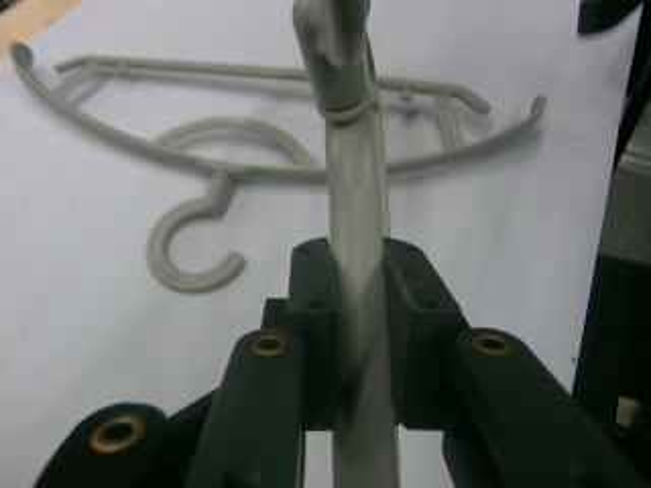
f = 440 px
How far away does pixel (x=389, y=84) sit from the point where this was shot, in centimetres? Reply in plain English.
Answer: From the viewpoint of this photo, pixel (x=389, y=84) is 33.7 centimeters away.
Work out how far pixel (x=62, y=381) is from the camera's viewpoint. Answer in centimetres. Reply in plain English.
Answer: Pixel (x=62, y=381) has a depth from the camera of 23.5 centimeters.
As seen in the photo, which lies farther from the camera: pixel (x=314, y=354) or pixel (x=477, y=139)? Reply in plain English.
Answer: Checking pixel (x=314, y=354) against pixel (x=477, y=139), the farther from the camera turns out to be pixel (x=477, y=139).
